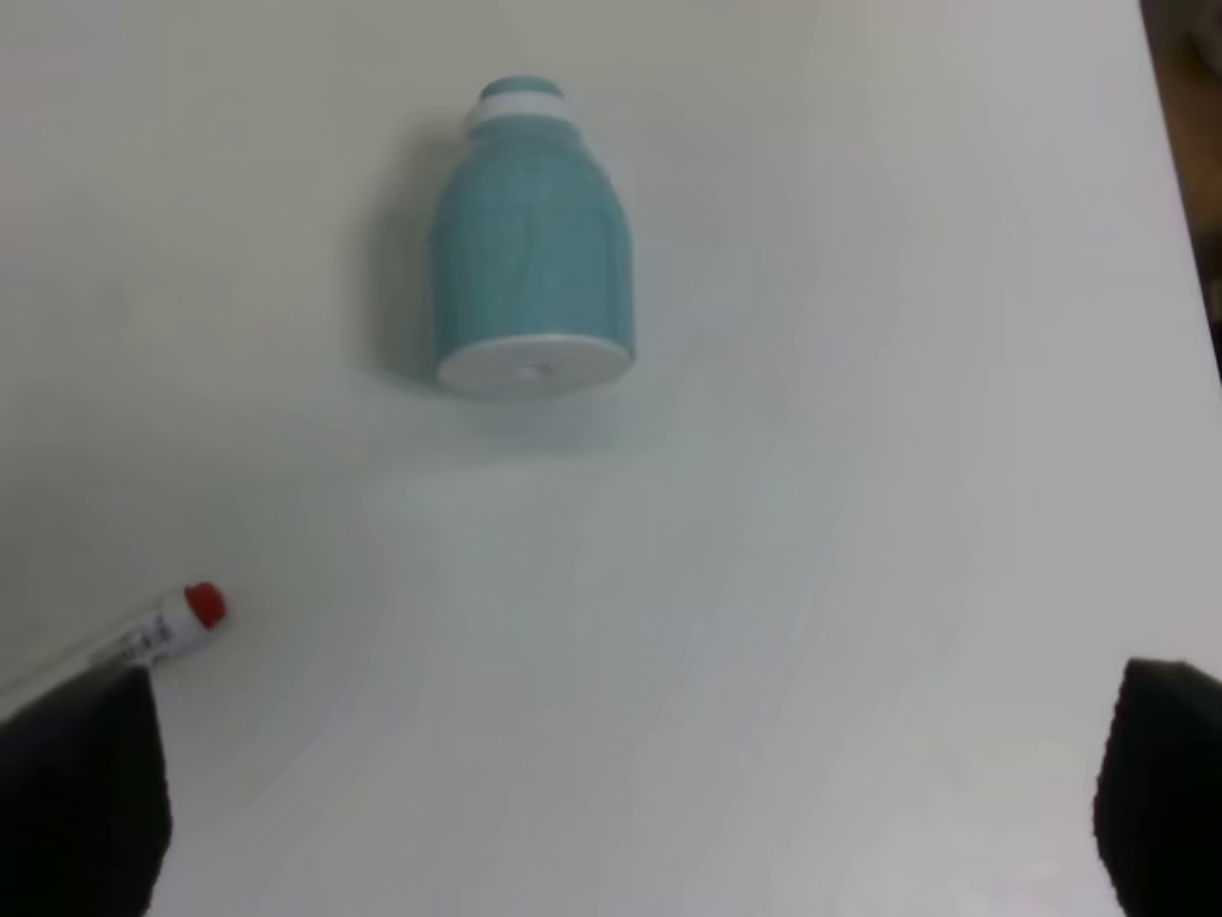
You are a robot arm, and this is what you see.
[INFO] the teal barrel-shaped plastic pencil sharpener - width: 0.057 metres
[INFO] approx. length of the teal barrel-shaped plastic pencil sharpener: 0.094 metres
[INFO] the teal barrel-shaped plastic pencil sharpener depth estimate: 0.317 metres
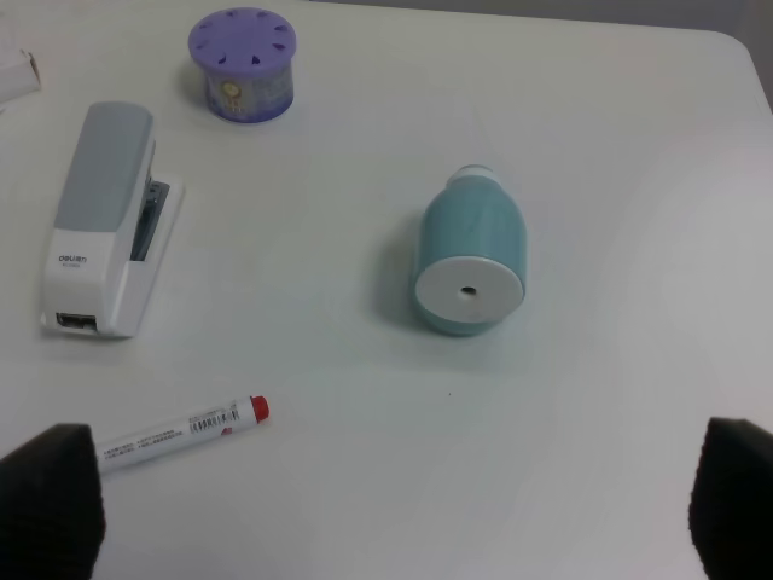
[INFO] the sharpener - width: 0.058 metres
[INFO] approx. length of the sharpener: 0.100 metres
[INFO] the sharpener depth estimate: 0.371 metres
